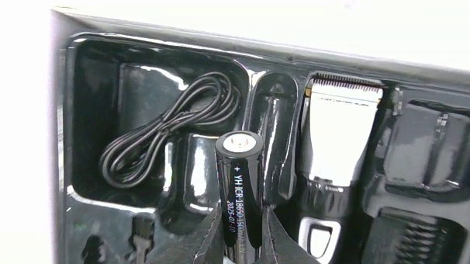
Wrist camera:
<question>If you were aiming the camera, would you swing it left or right to put the black-and-silver clipper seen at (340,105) dead centre?</question>
<answer>right</answer>
<question>If the lens is focused on the battery seen at (238,148), should I tell the photographer to turn the focus nearer or farther to sharpen the black-and-silver clipper?</question>
<answer>farther</answer>
<question>Between the black-and-silver clipper and the image centre, which has the larger pixel x-coordinate, the centre or the object?</question>
<answer>the object</answer>
<question>If a torch held at the camera lights two identical objects, which ends up lit more weakly, the battery seen at (238,148) or the black-and-silver clipper?</question>
<answer>the black-and-silver clipper</answer>
<question>Using screen coordinates where y increases downward, is the dy needed to move a cursor from the black-and-silver clipper to the battery seen at (238,148) negative or positive?</question>
<answer>positive</answer>
<question>If pixels are streamed from the bottom row upward, does the black-and-silver clipper arrive before the battery seen at (238,148)?</question>
<answer>no</answer>
